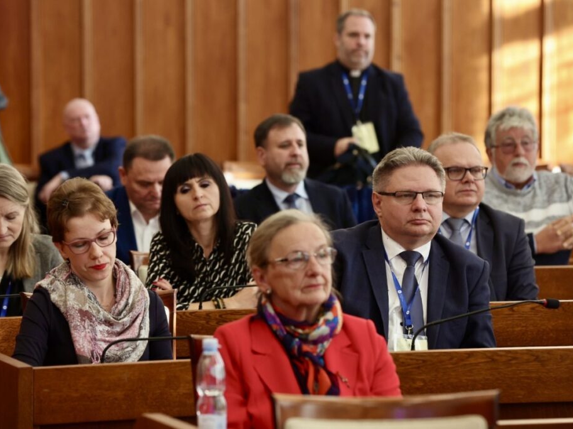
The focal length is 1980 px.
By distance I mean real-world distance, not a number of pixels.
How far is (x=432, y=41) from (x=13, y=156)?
3.60 meters

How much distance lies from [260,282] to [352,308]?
4.83 feet

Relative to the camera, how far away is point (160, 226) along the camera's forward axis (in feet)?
27.9

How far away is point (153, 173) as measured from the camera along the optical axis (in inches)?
400

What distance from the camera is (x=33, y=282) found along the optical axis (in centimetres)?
803

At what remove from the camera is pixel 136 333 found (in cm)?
637

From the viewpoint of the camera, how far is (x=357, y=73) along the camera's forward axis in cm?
1284

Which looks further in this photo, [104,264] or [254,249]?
[104,264]

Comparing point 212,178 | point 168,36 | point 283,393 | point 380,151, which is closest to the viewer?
point 283,393

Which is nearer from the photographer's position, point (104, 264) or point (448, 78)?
point (104, 264)

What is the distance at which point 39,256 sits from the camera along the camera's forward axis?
817cm

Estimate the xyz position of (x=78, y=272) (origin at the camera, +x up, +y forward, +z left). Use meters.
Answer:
(-0.19, 6.45, 0.68)

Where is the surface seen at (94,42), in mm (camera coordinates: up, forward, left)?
(1409, 16222, 1573)

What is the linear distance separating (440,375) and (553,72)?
36.4ft

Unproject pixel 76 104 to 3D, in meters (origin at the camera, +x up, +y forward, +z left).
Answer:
(0.78, 14.07, 1.49)

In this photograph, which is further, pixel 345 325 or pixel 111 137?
pixel 111 137

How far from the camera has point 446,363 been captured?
577cm

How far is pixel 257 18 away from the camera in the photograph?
649 inches

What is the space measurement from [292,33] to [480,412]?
1295 cm

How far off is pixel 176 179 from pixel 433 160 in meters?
1.88

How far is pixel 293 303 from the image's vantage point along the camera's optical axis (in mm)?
4973

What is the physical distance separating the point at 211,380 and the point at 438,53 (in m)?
12.2

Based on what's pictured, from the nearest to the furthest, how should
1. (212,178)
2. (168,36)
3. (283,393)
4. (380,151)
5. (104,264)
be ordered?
(283,393)
(104,264)
(212,178)
(380,151)
(168,36)
